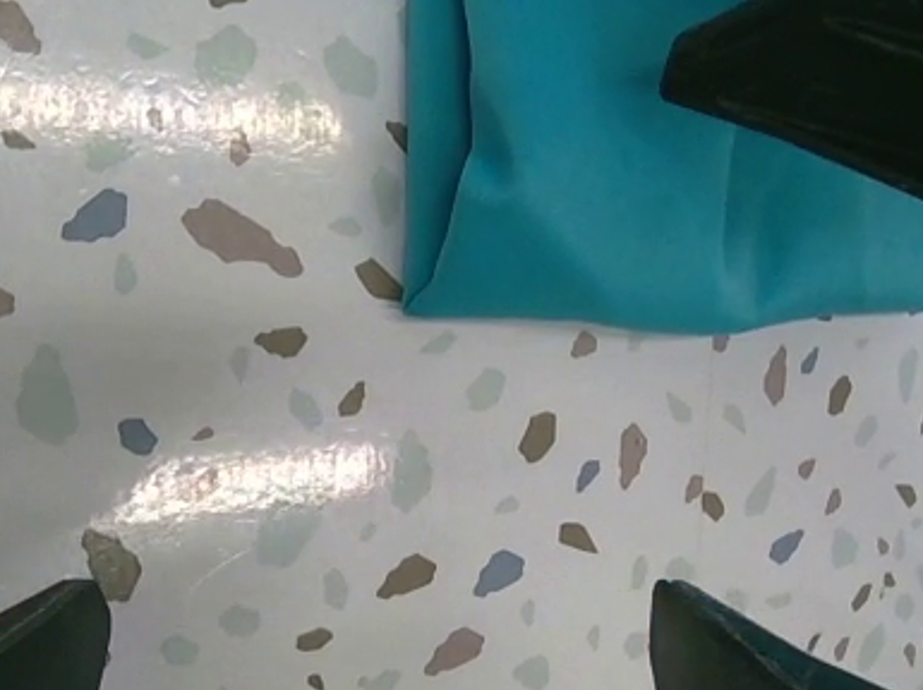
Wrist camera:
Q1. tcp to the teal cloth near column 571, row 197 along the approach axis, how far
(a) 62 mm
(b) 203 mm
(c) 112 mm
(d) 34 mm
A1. (c) 112 mm

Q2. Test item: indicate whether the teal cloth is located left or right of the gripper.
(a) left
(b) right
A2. (b) right

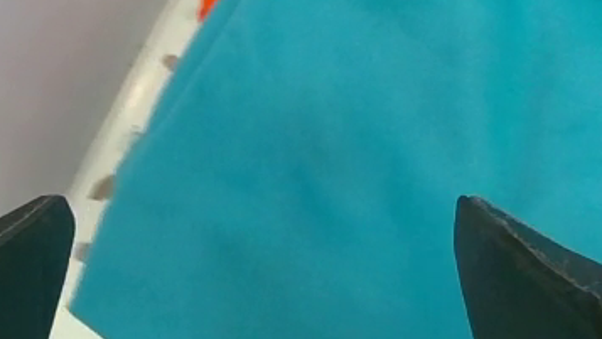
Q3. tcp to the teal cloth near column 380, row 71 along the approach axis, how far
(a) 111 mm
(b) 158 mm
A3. (a) 111 mm

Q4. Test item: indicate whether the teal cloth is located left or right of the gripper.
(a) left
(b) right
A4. (b) right

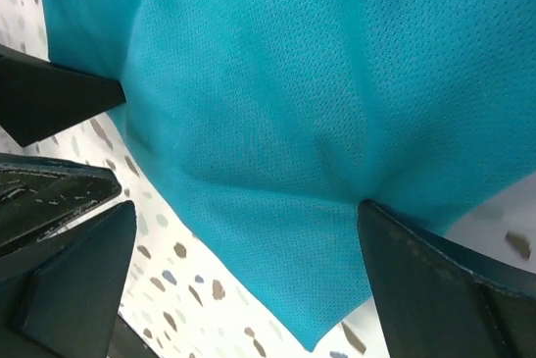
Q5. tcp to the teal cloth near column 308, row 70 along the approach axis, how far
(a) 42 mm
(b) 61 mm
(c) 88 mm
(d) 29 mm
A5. (d) 29 mm

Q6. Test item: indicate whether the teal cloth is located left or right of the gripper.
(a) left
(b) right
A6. (b) right

